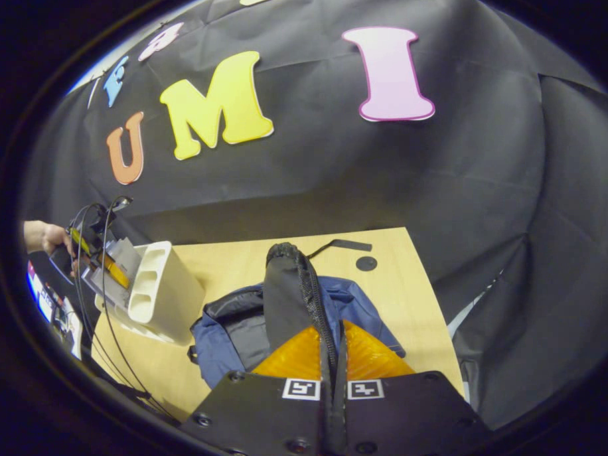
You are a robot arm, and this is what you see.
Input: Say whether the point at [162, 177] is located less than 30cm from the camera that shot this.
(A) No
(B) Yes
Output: (A)
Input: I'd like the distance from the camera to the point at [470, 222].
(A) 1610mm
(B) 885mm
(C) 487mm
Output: (C)
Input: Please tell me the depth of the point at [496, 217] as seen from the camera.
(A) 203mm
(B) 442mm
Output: (B)
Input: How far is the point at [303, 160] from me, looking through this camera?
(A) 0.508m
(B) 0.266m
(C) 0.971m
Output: (A)
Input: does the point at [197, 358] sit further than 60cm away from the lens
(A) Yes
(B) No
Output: (B)
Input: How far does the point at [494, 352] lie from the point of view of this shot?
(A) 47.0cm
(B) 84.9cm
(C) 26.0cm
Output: (A)
